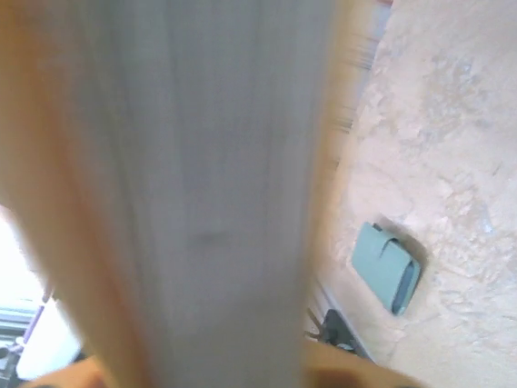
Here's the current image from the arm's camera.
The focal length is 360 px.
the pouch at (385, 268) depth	42.6 centimeters
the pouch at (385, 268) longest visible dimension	10.7 centimeters
